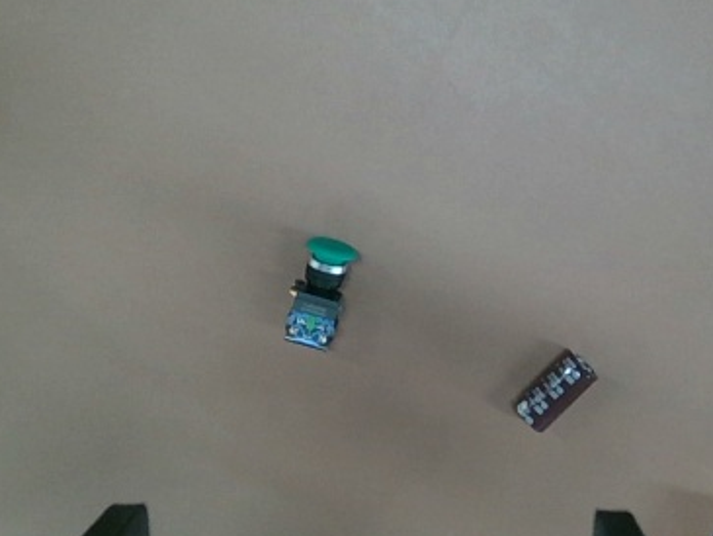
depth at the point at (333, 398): 61.0 cm
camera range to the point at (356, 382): 60.5 cm
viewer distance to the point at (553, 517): 60.4 cm
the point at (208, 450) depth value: 63.3 cm
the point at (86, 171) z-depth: 60.2 cm
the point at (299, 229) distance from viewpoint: 58.7 cm
